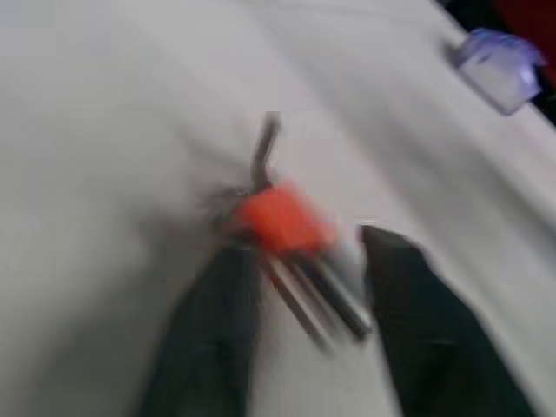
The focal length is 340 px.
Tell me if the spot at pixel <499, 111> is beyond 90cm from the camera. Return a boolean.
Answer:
False
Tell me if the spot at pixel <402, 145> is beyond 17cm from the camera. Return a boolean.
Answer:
True
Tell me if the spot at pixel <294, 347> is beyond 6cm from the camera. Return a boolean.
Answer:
True
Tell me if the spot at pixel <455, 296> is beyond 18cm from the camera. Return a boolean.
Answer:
False
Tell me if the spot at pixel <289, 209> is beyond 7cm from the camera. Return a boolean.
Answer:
True
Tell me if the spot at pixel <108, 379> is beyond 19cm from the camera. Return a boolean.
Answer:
False
